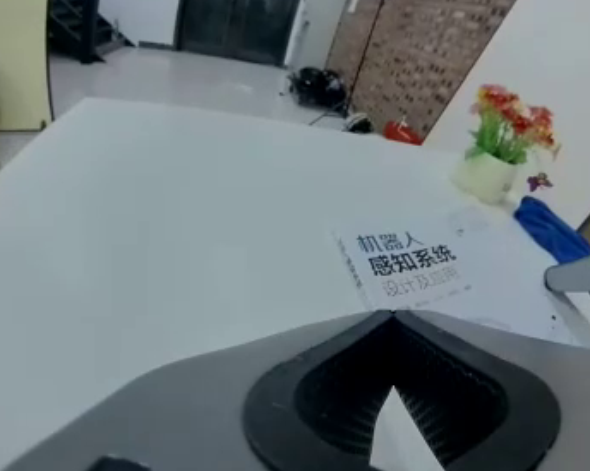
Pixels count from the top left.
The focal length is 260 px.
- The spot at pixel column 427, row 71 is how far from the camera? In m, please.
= 1.470
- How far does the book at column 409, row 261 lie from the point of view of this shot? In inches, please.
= 9.1
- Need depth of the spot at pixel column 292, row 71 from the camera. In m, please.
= 3.796
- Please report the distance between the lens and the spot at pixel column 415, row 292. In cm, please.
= 20.6
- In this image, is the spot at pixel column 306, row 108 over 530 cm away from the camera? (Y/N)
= N
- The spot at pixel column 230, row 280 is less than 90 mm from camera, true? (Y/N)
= N
